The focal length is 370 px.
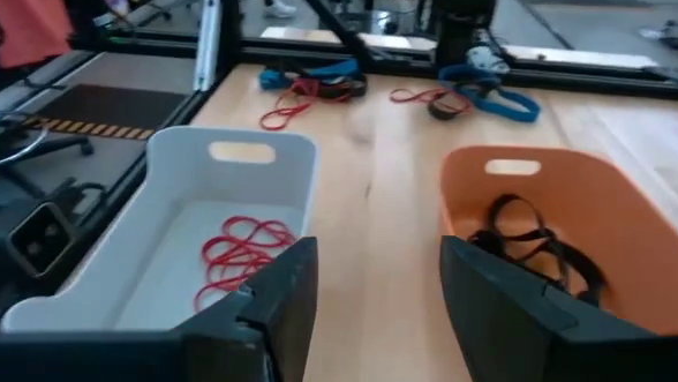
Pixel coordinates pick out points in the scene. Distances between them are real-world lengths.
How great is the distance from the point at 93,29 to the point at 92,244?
0.467 m

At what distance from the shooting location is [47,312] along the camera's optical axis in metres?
0.199

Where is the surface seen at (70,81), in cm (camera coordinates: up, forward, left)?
(66.3, 225.7, 162.5)

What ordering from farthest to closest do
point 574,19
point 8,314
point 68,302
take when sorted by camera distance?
point 574,19 > point 68,302 > point 8,314

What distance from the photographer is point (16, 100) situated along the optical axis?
2.032m

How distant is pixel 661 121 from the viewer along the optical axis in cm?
51.9

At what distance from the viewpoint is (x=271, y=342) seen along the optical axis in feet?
0.201

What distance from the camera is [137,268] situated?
286 mm

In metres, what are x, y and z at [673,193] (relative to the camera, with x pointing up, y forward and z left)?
(-0.003, 0.401, -0.361)

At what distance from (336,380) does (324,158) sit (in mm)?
242

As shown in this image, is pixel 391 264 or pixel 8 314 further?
pixel 391 264

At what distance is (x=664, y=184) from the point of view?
1.353 ft

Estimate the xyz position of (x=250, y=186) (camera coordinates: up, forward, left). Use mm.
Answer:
(4, 344, 81)

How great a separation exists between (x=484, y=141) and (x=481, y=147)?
0.165 m

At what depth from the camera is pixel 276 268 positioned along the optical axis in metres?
0.082

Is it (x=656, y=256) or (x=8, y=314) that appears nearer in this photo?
(x=8, y=314)

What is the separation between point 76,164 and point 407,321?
182.2 centimetres

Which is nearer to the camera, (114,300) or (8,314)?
(8,314)

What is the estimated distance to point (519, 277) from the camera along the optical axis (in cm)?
7.6

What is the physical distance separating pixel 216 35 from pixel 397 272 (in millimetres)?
440

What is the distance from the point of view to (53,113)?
1949 millimetres

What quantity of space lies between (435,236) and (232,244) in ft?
0.587

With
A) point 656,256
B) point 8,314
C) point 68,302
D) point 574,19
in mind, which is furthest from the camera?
point 574,19
